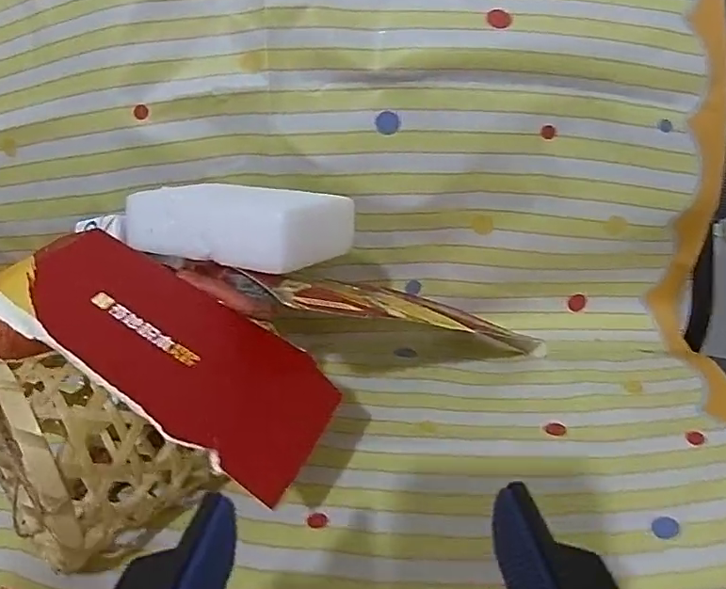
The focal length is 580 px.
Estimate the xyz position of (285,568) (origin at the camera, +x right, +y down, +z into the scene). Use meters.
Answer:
(-0.032, 0.111, 0.217)

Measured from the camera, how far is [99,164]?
0.347 m

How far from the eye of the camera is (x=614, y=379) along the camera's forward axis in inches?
13.33

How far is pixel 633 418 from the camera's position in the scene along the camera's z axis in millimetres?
302

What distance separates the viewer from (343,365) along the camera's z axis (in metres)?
0.361

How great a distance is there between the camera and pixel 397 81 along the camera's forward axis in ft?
1.104

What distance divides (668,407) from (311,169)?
10.25 inches

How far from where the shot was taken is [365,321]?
39.8 centimetres

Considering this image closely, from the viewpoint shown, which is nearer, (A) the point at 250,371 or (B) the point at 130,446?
(B) the point at 130,446

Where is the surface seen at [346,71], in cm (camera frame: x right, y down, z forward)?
(-0.9, -13.5, 33.4)

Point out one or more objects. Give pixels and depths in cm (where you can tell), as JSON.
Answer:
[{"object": "torn red carton", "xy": [185, 369], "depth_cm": 21.7}, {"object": "woven bamboo ball", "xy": [90, 463], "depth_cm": 17.9}, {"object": "white foam block", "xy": [241, 228], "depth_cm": 25.4}, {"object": "flat foil packet", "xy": [411, 308]}]

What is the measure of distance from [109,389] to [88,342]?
0.079 ft

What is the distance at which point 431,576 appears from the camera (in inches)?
8.50

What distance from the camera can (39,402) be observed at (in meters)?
0.176

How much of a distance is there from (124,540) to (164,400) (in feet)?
0.256

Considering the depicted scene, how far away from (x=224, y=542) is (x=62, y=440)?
0.103m

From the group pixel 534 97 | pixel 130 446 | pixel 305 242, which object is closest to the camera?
pixel 130 446

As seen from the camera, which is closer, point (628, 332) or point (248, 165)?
point (248, 165)
